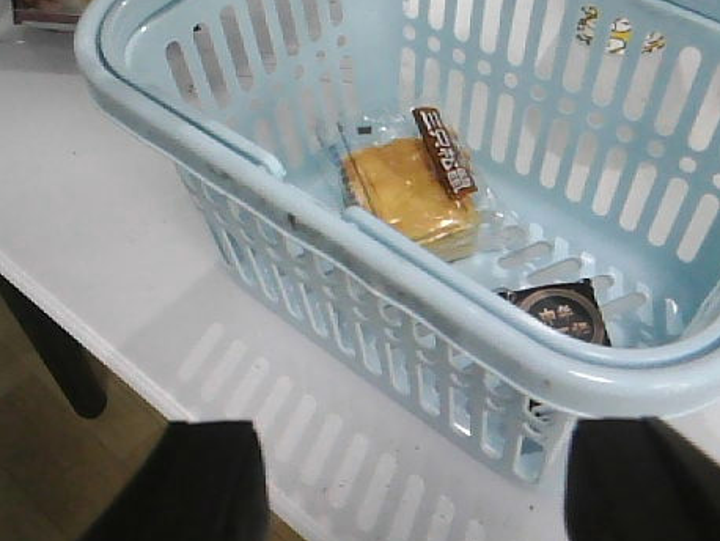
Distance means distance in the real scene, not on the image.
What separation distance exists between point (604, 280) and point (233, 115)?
242 mm

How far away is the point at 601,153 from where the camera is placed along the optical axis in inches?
17.28

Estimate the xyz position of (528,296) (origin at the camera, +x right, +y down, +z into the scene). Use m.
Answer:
(0.096, 0.015, 0.434)

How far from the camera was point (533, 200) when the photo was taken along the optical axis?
0.501m

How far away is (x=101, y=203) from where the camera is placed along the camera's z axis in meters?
0.538

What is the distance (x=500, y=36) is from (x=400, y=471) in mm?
248

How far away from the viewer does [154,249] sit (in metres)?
0.512

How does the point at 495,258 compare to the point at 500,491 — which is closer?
the point at 500,491

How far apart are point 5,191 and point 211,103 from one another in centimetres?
20.8

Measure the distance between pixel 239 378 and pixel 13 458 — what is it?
1025 mm

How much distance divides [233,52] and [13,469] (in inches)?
42.50

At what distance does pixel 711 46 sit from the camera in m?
0.358

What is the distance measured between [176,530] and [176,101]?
262mm

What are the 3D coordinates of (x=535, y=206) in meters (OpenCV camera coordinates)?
(0.115, -0.042, 0.501)

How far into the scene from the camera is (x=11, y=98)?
607 millimetres

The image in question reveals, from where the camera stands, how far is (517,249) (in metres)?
0.489

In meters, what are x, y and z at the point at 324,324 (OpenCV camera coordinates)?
(-0.019, 0.030, 0.430)

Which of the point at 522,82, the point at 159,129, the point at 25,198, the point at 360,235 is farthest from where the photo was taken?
the point at 25,198

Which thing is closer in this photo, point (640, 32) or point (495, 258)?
point (640, 32)

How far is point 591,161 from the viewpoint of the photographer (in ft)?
1.472

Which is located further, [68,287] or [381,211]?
[68,287]

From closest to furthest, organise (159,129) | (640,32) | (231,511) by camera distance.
1. (231,511)
2. (159,129)
3. (640,32)

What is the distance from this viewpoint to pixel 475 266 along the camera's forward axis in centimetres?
48.2
